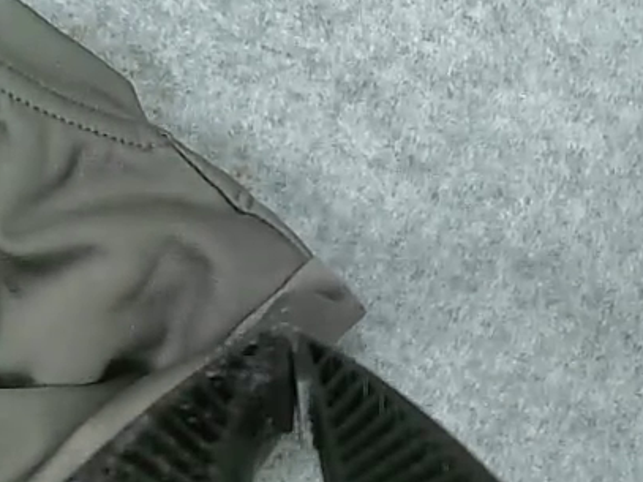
[request] The spot at (597, 125) is how far from the camera?
[reply] 0.266 m from the camera.
[request] Does the spot at (106, 285) appear closer to the camera than the spot at (430, 131) in this picture? Reply YES or NO.
[reply] YES
[request] How far is the spot at (597, 125) to the spot at (591, 143)?
[reply] Looks like 0.007 m.
[request] How far away from the viewer does the spot at (495, 414) sit?
[reply] That's 0.257 m.
[request] Give me the range from the camera to the spot at (571, 264).
[reply] About 0.264 m from the camera.
